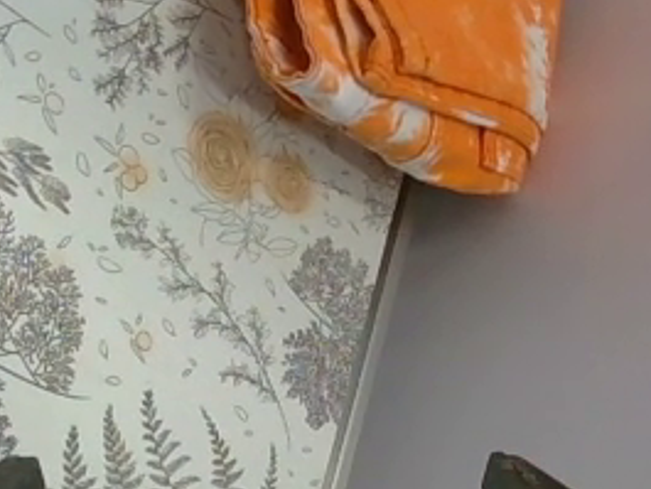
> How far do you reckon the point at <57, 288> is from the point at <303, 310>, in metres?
0.132 m
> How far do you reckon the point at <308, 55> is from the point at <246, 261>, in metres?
0.090 m
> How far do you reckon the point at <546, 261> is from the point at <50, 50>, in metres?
0.264 m
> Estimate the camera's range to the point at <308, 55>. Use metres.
0.401 m
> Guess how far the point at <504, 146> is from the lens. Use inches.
19.2 in
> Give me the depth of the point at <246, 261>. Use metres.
0.420 m
